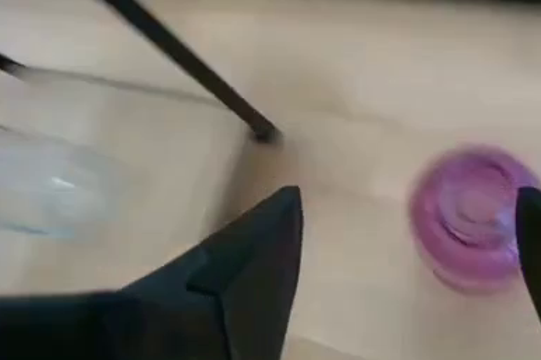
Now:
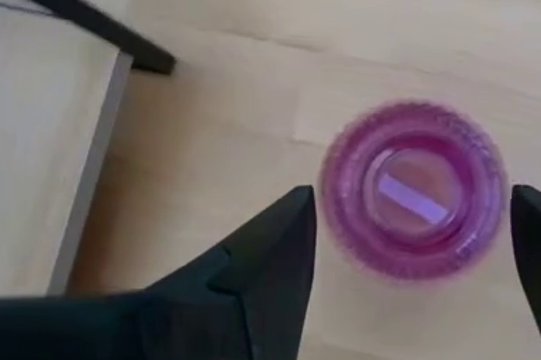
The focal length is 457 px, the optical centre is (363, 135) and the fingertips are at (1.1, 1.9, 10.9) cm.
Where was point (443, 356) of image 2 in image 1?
out of view
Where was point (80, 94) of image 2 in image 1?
[214, 154]
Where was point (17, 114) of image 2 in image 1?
[167, 170]
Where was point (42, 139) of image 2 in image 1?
[184, 188]
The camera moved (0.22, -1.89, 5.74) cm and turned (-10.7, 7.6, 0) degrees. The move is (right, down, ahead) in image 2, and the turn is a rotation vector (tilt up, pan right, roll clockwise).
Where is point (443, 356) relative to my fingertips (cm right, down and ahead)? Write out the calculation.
In image 1: out of view, so can't triangulate
Depth ≈ 21.8 cm
Right of the camera = (x − centre x) × depth ÷ focal length = (443 − 363) × 21.8 ÷ 457 = 3.8 cm
Down from the camera = (y − centre y) × depth ÷ focal length = (356 − 135) × 21.8 ÷ 457 = 10.5 cm
Offset = (right, down, depth) − fingertips = (3.8, 10.5, 21.8) − (1.1, 1.9, 10.9) = (2.7, 8.6, 10.9) cm
If I closed now, would that point be between the fingertips? no
